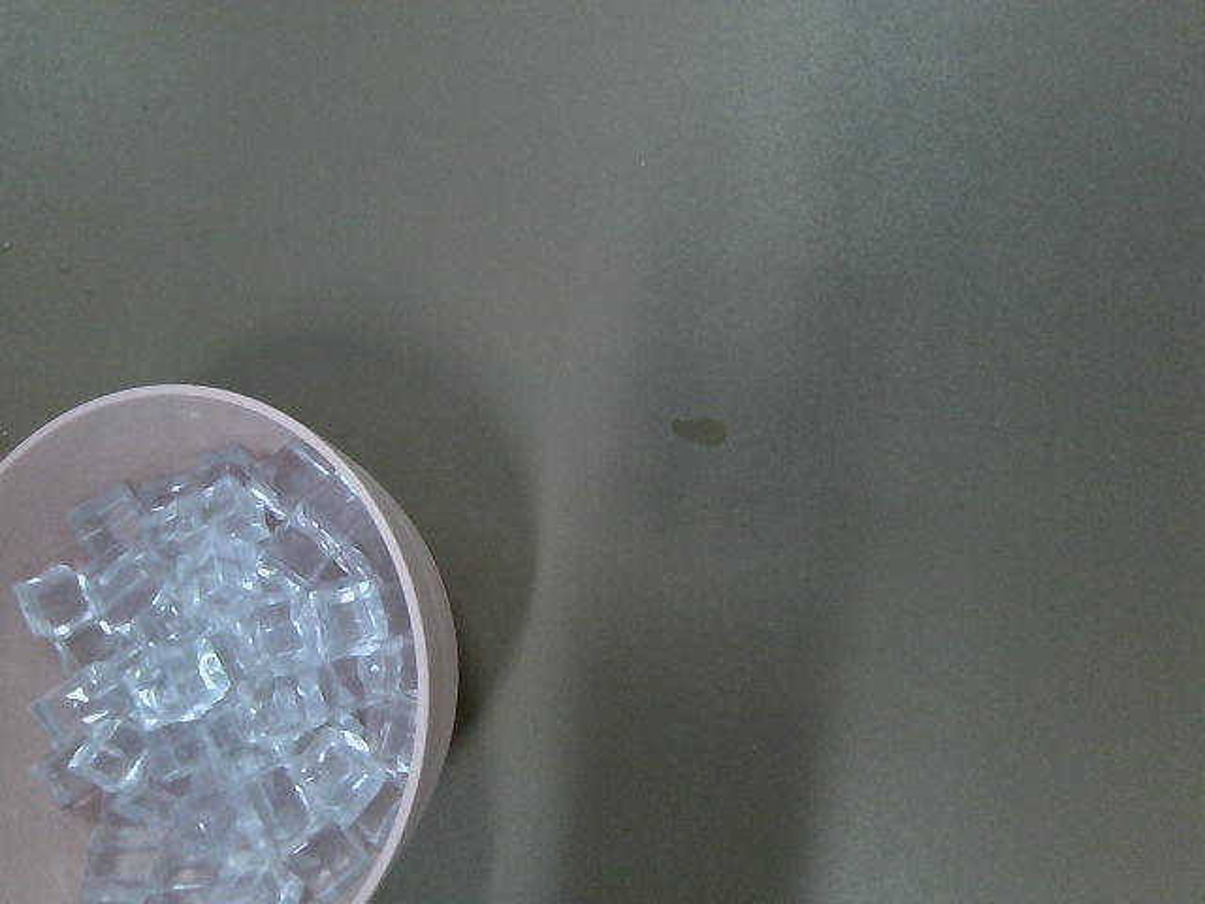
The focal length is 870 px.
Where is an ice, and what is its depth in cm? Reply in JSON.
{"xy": [51, 601], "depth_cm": 33.8}
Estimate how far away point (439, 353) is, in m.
0.376
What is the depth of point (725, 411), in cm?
34.2
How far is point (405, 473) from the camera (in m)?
0.373
